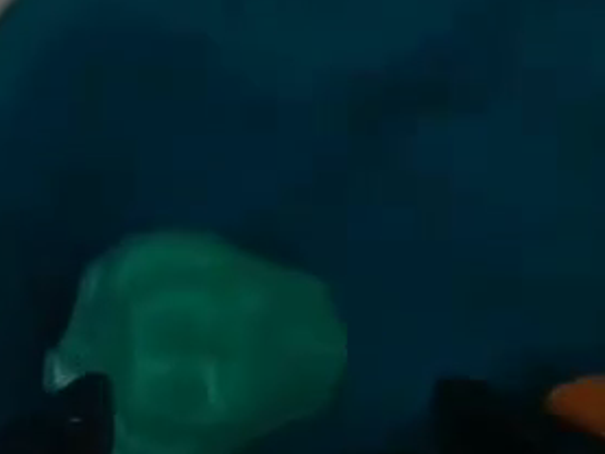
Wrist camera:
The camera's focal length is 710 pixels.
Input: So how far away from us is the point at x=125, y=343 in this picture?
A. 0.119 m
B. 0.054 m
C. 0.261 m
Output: A.
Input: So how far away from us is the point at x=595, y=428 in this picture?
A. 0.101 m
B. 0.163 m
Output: B.
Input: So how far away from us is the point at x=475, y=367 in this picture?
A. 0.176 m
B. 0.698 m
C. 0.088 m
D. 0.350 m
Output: A.
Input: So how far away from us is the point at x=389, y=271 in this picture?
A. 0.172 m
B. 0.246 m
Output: A.
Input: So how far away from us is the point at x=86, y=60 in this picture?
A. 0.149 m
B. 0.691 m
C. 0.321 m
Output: A.
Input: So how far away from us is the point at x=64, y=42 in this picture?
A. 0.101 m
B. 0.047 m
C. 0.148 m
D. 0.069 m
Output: C.
